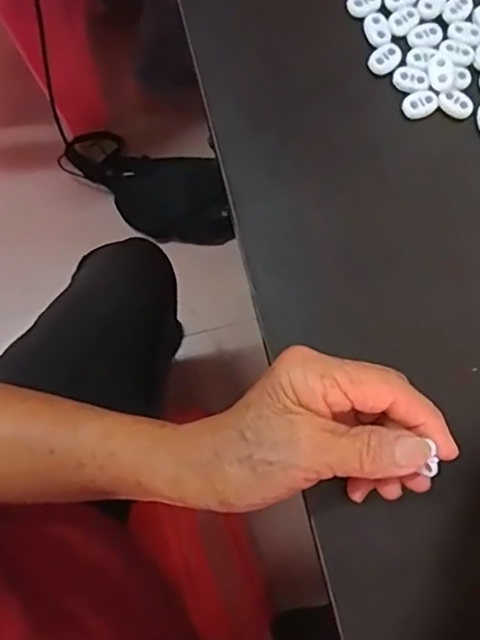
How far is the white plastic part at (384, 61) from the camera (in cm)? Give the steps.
Endpoints: (371, 72), (398, 46)
Actual span: about 2.3 cm
Span in the image = sqrt((398 - 371)^2 + (72 - 46)^2) = 37 px
Focal length: about 600 px
Depth = focal length * actual span / span in the image = 600 * 2.3 / 37 = 37.3 cm
